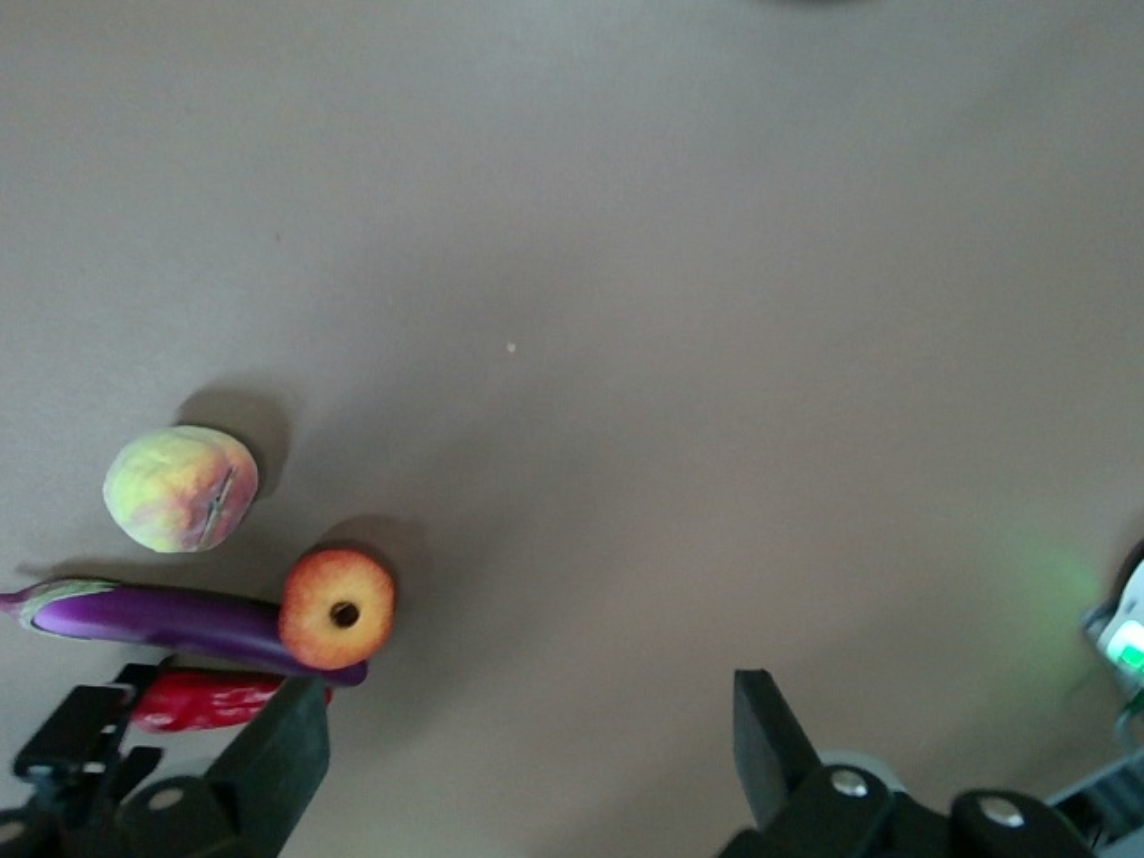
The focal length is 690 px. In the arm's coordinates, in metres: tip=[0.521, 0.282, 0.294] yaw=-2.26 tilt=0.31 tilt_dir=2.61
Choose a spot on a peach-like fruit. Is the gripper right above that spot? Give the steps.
Peach-like fruit: pixel (179, 488)
Where the gripper would land: (529, 337)
Gap right in the picture ~ -0.194 m
Gap up in the picture ~ -0.059 m
Picture right, in the arm's axes = (cos(yaw), sin(yaw)) = (cos(-2.26), sin(-2.26)) = (-0.636, -0.772)
Picture up, in the arm's axes = (-sin(yaw), cos(yaw)) = (0.772, -0.636)
Move = gap right * picture right + gap up * picture up = -0.194 * (-0.636, -0.772) + (-0.059) * (0.772, -0.636) = (0.078, 0.187) m
Goal = tip + move = (0.521, 0.282) + (0.078, 0.187) = (0.599, 0.469) m
Length of the move = sqrt(0.078**2 + 0.187**2) = 0.203 m
Lined up (within 0.02 m)? 0.203 >= 0.02, so no
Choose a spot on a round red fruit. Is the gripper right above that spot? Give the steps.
Round red fruit: pixel (335, 608)
Where the gripper would land: (529, 337)
Gap right in the picture ~ -0.124 m
Gap up in the picture ~ -0.148 m
Picture right, in the arm's axes = (cos(yaw), sin(yaw)) = (cos(-2.26), sin(-2.26)) = (-0.636, -0.772)
Picture up, in the arm's axes = (-sin(yaw), cos(yaw)) = (0.772, -0.636)
Move = gap right * picture right + gap up * picture up = -0.124 * (-0.636, -0.772) + (-0.148) * (0.772, -0.636) = (-0.035, 0.190) m
Goal = tip + move = (0.521, 0.282) + (-0.035, 0.190) = (0.486, 0.472) m
Length of the move = sqrt((-0.035)**2 + 0.190**2) = 0.193 m
Lined up (within 0.02 m)? 0.193 >= 0.02, so no
